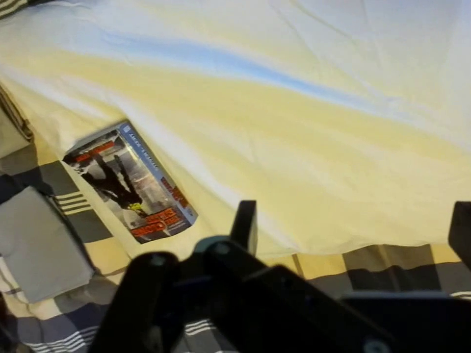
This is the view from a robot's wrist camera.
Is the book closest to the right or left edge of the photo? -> left
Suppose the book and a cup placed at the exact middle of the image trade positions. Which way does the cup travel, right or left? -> left
